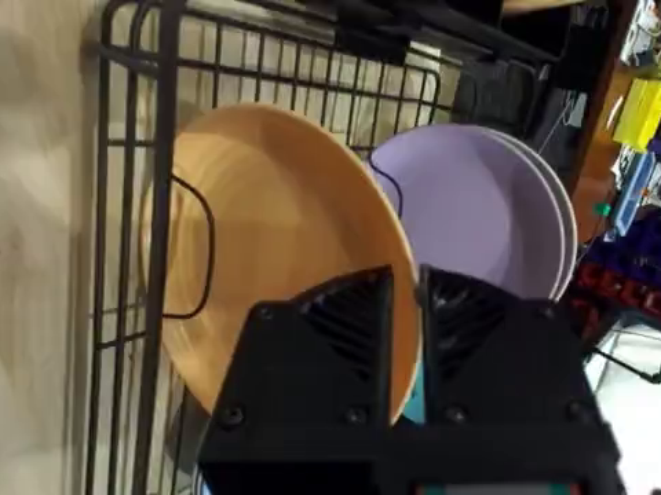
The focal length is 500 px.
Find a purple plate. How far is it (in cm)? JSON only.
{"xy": [481, 219], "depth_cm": 38.3}
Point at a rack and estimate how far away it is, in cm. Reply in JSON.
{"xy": [193, 59], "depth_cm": 26.9}
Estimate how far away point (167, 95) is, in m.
0.168
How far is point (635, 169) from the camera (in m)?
1.723
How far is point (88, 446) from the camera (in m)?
0.303
